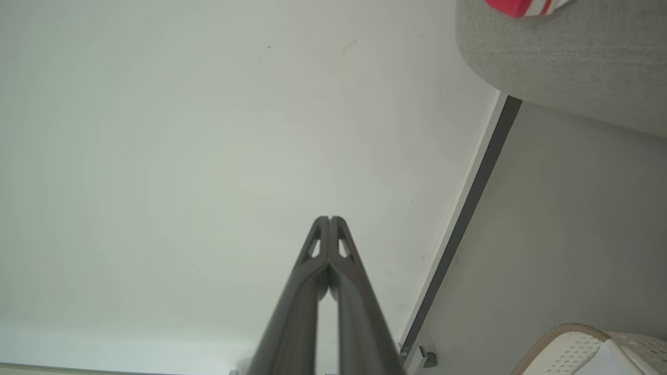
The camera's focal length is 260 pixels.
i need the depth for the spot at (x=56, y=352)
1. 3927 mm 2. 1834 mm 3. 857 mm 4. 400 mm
3. 857 mm
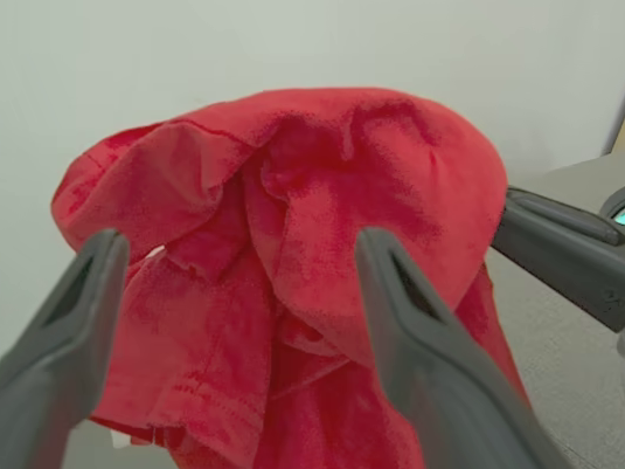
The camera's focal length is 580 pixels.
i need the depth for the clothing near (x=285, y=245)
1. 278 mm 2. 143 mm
2. 143 mm
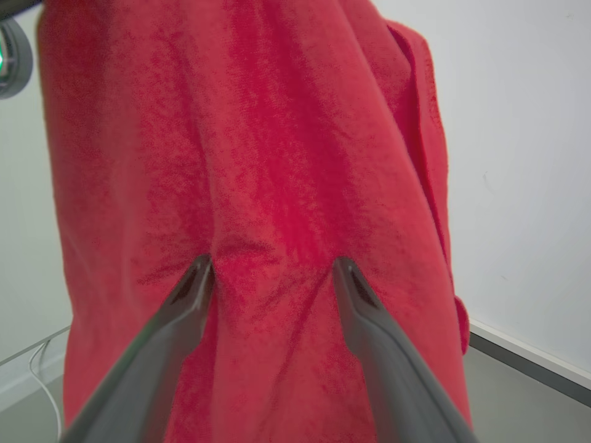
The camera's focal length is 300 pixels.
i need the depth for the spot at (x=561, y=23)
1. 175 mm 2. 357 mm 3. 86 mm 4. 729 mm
2. 357 mm
